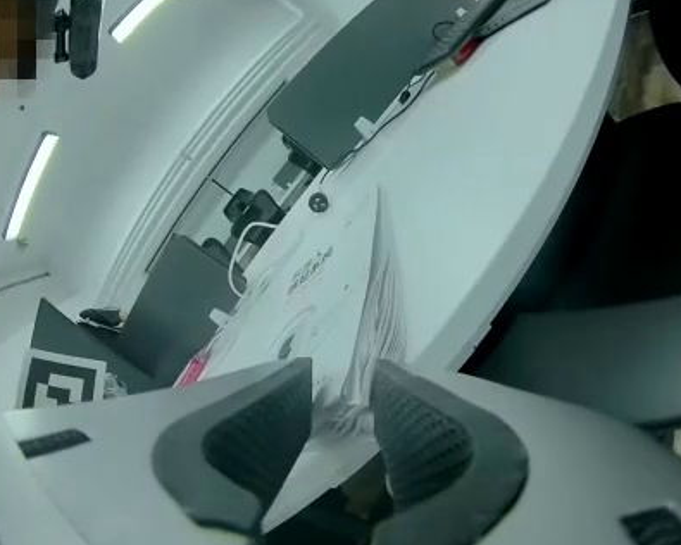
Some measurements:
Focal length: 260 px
1. At what distance from the camera does pixel (x=471, y=247) appear in m? Digits only.
0.14
2. Tell me the distance from the viewpoint to pixel (x=221, y=188). Use m. Digits only.
3.48
3. What's the distance from my viewpoint to pixel (x=161, y=171) in m? Digits only.
2.74
4. Does the gap between the lens and pixel (x=580, y=168) exceed 0.07 m? Reply YES or NO.
YES
5. Check whether the distance from the camera to pixel (x=297, y=162) is below 4.7 m. Reply YES or NO.
YES
6. Tell me the distance between pixel (x=133, y=50) and pixel (x=580, y=168). Use m. Digits only.
3.84
7. Can you measure pixel (x=490, y=238) to pixel (x=161, y=171) in m? Digits only.
3.71
8. Based on this photo, what's the distance between pixel (x=297, y=162) and pixel (x=221, y=188) in m? Digits only.
1.44
